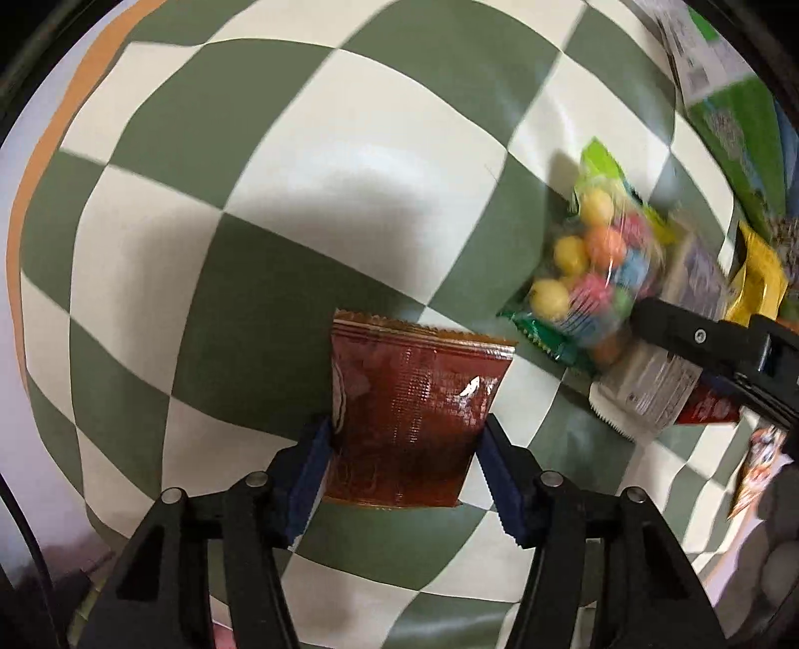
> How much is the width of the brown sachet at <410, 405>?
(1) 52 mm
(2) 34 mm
(1) 52 mm
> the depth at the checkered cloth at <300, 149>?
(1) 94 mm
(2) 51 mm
(1) 94 mm
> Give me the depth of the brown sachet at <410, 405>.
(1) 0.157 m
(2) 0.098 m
(2) 0.098 m
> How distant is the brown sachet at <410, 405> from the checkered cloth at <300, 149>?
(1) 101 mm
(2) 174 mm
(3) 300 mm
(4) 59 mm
(1) 101 mm
